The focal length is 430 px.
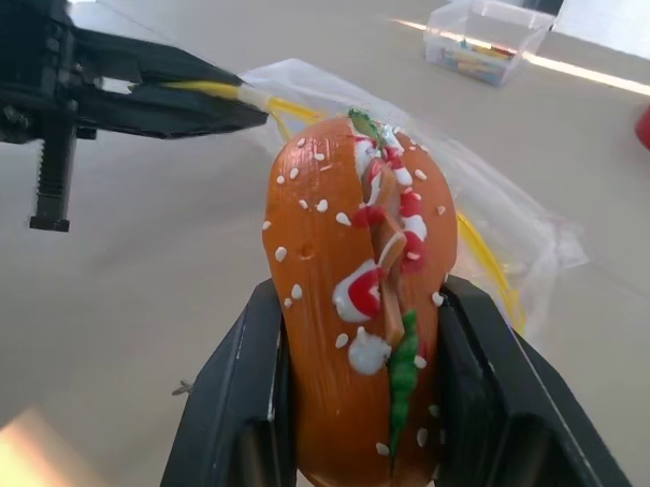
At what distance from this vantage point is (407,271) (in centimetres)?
6.6

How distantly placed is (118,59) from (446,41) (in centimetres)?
36.8

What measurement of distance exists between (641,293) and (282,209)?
0.244m

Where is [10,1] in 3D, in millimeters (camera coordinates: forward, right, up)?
(125, -97, 75)

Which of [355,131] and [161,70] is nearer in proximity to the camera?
[355,131]

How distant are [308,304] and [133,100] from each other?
5.00 inches

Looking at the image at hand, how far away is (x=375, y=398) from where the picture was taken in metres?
0.061

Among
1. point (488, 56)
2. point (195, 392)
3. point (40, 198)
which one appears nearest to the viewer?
point (195, 392)

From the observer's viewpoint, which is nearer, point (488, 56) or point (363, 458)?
point (363, 458)

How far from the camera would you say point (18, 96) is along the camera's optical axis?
0.131m

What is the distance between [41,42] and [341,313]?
137 millimetres

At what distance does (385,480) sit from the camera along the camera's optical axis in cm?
6.2

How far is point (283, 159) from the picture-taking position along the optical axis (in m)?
0.079

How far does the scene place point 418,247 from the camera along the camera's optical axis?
6.8 centimetres

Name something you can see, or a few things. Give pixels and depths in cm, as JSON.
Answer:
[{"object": "orange snack", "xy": [357, 304], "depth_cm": 6.2}]

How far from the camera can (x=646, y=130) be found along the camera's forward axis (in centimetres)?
36.4

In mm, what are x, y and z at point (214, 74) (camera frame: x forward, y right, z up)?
(162, -43, 66)

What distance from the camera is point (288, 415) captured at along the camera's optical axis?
6.2 cm
